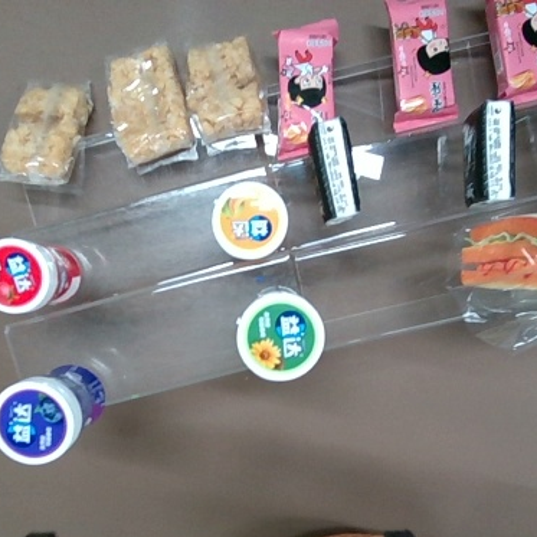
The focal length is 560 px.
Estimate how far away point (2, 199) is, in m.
0.562
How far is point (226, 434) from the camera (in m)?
0.591
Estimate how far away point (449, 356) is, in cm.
57.8
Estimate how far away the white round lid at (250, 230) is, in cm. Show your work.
True size ~ 5.5 cm
Opposite edges: (250, 182), (250, 259)
Size in the image = 259 - 182 = 77 px
Depth = focal length * true size / size in the image = 560 * 5.5 / 77 = 40.0 cm
